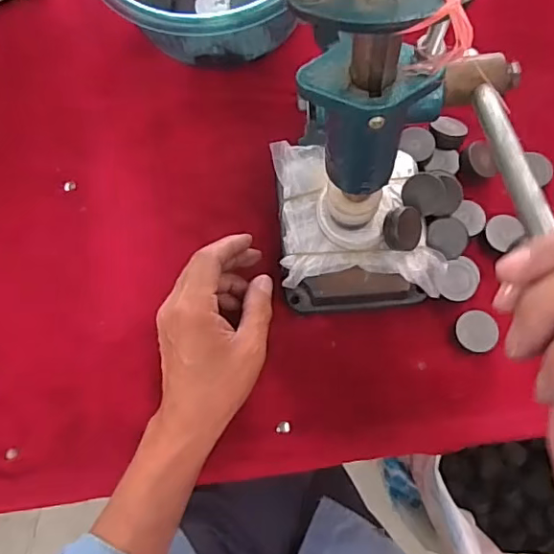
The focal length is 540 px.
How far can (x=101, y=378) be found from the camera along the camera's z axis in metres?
0.435

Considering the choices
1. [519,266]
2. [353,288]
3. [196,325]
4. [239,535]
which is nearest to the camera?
[519,266]

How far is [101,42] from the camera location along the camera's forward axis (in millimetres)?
530

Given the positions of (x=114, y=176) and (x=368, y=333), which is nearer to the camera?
(x=368, y=333)

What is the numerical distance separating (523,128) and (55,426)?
0.465 meters

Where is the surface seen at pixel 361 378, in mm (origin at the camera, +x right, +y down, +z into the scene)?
(68, 79, 422)

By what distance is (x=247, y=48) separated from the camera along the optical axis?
0.487 meters

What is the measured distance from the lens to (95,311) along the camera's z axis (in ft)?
1.479

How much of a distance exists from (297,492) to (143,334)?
21.3 centimetres

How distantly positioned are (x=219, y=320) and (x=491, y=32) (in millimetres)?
383

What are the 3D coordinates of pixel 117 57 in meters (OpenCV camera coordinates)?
(-0.155, -0.216, 0.526)

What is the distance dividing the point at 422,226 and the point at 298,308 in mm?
117

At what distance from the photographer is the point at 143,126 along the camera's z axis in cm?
50.5

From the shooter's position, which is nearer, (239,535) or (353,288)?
(353,288)

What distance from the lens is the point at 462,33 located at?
0.203 meters

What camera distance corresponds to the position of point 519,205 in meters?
0.248

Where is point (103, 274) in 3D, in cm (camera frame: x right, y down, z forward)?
(-14.5, -0.3, 46.1)

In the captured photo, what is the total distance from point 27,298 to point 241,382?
0.205 meters

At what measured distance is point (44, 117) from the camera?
1.670 feet

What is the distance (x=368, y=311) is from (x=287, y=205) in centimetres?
10.7

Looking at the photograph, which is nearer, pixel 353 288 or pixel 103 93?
pixel 353 288

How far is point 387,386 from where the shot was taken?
0.418m

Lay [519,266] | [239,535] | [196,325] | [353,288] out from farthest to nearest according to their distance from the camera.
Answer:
[239,535], [353,288], [196,325], [519,266]
